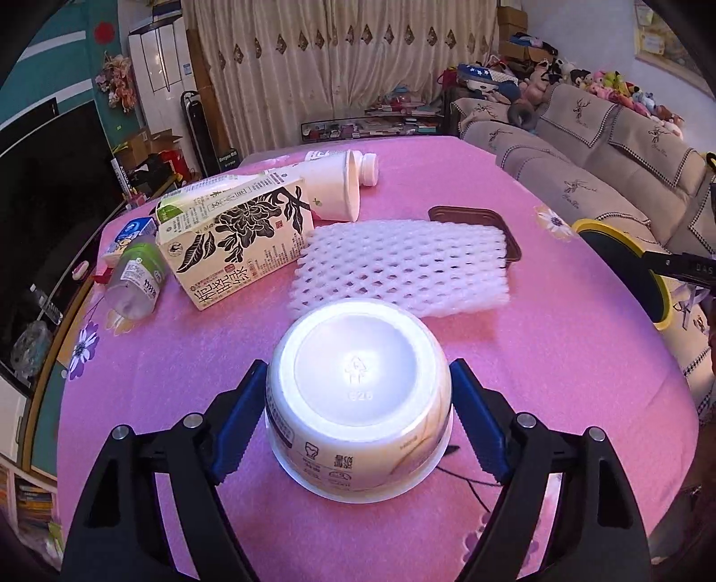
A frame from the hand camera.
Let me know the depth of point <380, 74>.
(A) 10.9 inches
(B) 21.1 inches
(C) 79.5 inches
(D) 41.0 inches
C
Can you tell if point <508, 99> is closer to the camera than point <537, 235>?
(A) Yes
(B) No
B
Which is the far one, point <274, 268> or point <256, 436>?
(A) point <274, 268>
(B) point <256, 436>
A
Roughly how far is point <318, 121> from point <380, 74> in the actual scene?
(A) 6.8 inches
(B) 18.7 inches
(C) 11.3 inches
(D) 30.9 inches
D
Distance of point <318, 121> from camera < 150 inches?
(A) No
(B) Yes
B
